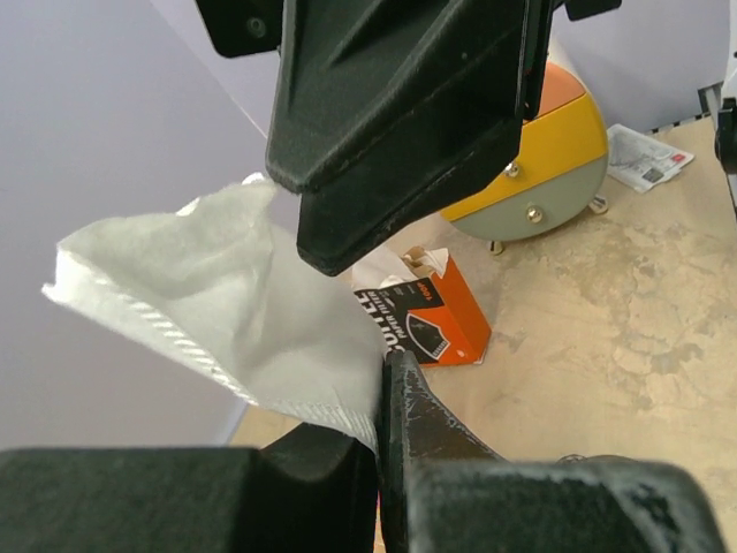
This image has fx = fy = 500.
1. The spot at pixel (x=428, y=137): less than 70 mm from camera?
no
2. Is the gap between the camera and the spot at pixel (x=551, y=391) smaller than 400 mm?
no
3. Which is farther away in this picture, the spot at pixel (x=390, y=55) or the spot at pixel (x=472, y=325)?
the spot at pixel (x=472, y=325)
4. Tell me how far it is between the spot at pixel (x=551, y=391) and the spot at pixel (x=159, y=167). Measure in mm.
677 mm
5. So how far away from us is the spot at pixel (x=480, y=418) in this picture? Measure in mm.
533 mm
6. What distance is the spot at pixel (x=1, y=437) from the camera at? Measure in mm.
604 mm
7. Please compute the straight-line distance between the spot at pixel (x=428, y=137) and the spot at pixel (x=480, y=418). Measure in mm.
454 mm
